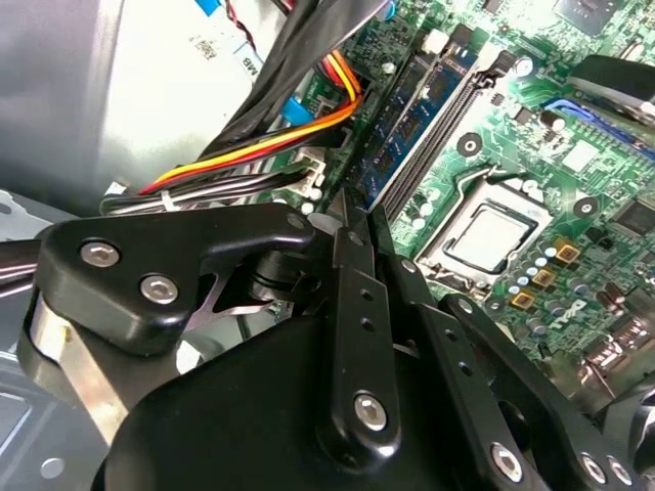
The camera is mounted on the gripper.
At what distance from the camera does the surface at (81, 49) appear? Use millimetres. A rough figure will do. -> I'd say 188 mm.
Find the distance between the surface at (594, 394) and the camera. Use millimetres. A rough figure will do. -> Roughly 244 mm.
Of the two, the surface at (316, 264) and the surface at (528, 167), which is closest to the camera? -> Pretty sure it's the surface at (316, 264).
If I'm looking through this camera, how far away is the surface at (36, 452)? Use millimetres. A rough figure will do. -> Maybe 130 mm.
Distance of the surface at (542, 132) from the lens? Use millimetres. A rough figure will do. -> Around 189 mm.
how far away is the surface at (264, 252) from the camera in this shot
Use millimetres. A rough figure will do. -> The camera is 109 mm from the surface at (264, 252).
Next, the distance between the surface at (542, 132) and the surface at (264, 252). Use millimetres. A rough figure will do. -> About 153 mm.
